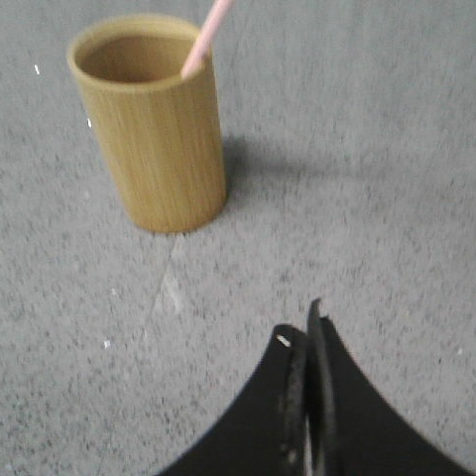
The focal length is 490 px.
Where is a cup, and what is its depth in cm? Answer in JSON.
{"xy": [154, 118], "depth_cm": 27.9}
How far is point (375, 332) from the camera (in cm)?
31.7
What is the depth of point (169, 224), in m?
0.35
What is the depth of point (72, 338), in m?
0.31
